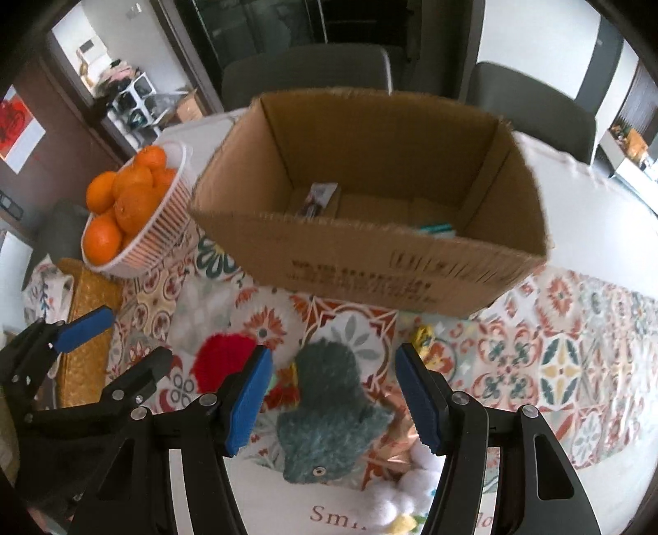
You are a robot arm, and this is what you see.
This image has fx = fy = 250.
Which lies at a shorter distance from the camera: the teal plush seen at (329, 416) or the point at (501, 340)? teal plush seen at (329, 416)
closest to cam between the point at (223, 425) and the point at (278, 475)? point at (223, 425)
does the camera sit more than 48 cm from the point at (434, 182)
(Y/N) N.
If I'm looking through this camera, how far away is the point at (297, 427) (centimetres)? 18.4
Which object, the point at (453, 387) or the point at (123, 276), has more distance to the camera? point at (123, 276)
